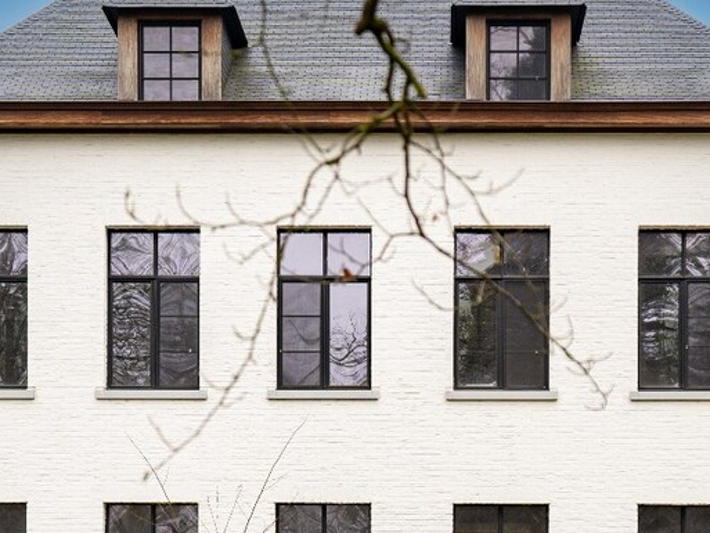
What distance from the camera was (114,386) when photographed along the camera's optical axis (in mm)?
17309

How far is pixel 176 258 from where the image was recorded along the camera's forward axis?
17.6 metres

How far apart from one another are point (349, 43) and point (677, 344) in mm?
6396

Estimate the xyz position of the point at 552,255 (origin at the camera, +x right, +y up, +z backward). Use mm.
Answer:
(2561, 140, -17075)

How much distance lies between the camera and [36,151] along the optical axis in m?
17.7

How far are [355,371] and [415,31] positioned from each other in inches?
215

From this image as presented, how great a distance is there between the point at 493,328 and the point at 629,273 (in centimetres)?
189

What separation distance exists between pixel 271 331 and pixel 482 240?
308 cm

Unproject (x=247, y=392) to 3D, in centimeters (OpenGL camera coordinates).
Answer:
(-137, -161, -1686)

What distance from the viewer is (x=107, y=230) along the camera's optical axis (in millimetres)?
17512

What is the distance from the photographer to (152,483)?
55.3 ft

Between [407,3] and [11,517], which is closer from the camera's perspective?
[11,517]

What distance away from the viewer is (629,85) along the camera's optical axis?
58.3 feet

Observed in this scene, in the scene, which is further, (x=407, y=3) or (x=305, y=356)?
(x=407, y=3)

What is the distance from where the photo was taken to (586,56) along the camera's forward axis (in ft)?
60.6

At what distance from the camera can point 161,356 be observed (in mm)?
17367

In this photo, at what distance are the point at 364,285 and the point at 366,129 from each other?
1482 centimetres

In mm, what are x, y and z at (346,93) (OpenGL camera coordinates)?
(-100, 2306, -18102)

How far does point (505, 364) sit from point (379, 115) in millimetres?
14394

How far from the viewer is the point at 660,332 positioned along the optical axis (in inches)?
671
